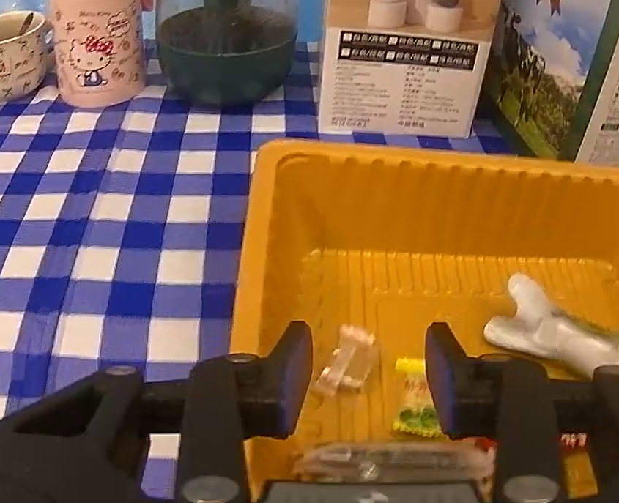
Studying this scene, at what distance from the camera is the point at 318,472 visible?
0.211m

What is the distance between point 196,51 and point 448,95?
0.209m

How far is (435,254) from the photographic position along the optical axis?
0.340m

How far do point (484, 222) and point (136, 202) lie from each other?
0.233 meters

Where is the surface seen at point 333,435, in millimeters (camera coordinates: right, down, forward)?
(10, 91, 259)

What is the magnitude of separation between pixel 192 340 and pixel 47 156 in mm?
217

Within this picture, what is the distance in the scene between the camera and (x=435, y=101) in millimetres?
424

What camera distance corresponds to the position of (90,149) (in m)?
0.406

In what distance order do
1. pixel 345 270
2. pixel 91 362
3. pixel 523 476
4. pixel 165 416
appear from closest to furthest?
pixel 523 476 < pixel 165 416 < pixel 91 362 < pixel 345 270

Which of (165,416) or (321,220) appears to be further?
(321,220)

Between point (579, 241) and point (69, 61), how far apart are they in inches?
16.98

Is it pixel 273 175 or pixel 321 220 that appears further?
pixel 321 220

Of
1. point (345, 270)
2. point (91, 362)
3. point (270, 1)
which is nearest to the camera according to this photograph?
point (91, 362)

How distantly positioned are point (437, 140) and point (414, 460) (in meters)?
0.301

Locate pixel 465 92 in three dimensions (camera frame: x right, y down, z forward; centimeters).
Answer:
(12.6, -12.9, 41.8)

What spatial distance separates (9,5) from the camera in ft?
2.354

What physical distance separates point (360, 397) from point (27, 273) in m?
0.216

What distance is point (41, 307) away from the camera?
29.8 centimetres

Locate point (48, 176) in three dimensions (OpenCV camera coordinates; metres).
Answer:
(-0.200, -0.053, 0.381)

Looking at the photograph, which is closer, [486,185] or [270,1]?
[486,185]

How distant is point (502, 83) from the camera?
1.442 feet

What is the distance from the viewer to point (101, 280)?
1.039 feet

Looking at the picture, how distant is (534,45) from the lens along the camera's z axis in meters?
0.379
